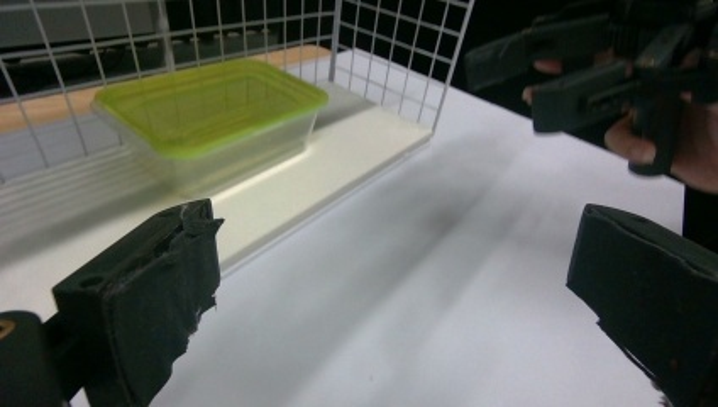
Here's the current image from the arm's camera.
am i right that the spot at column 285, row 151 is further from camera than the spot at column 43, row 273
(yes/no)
yes
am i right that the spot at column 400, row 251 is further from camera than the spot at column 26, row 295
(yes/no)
yes
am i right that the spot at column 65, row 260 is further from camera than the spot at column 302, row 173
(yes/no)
no
